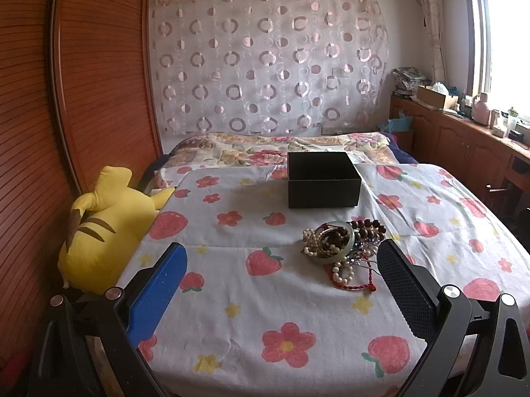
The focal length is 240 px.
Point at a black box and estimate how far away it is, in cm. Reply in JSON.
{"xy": [309, 186], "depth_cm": 39.8}
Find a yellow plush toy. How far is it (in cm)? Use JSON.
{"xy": [99, 247], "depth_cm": 42.3}
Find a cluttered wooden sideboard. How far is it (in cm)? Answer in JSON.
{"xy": [464, 147], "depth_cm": 128.8}
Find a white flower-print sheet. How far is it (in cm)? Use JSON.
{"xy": [256, 330], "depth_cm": 21.5}
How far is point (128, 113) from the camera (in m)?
0.947
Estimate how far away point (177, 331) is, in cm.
20.3
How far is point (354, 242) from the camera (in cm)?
29.4
